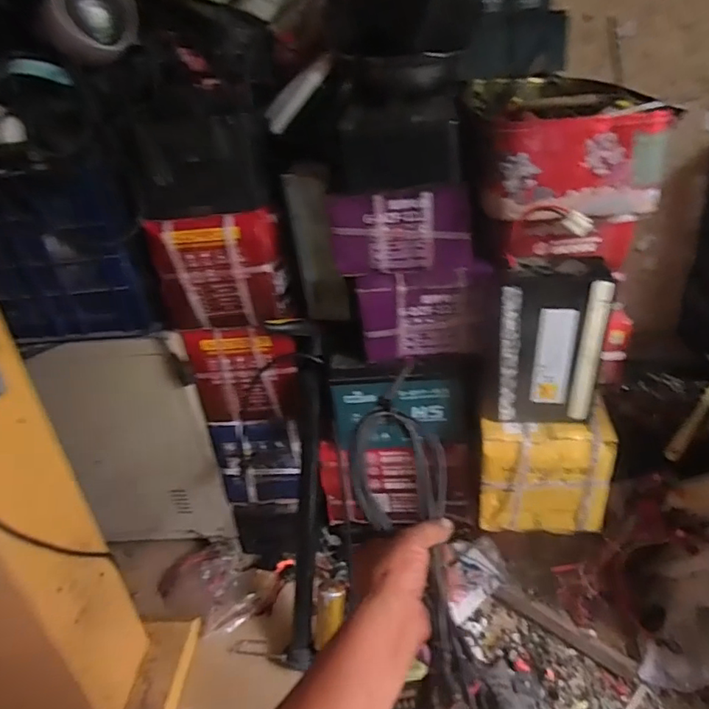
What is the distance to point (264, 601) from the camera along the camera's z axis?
3.443 ft

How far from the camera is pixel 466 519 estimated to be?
1.020m

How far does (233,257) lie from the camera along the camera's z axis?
0.806 m

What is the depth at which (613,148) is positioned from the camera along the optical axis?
2.002 feet

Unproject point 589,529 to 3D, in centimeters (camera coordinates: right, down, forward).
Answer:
(38.2, 28.3, 83.7)

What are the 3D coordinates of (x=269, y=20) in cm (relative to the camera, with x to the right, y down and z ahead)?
(-14.3, -56.2, 86.2)

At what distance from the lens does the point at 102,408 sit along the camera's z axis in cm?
105.9

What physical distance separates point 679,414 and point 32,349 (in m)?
1.241

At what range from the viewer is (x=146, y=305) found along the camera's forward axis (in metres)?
0.880

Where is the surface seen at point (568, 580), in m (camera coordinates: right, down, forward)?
(0.382, 0.401, 0.927)

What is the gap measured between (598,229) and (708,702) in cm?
74.6

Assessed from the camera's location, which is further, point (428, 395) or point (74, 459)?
point (74, 459)

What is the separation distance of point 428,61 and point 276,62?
24.7 centimetres

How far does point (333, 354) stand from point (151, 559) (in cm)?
74.4

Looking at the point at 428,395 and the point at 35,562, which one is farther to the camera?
the point at 428,395

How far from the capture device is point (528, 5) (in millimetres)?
872

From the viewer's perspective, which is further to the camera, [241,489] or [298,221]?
[241,489]

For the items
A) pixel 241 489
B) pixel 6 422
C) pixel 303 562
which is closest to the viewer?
pixel 6 422

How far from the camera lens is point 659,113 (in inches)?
23.70

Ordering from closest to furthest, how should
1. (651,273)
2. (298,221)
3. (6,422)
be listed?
(6,422)
(298,221)
(651,273)

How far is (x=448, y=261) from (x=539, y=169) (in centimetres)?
19.3

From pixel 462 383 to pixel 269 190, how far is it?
1.478 feet

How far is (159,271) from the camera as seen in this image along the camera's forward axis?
2.753 feet
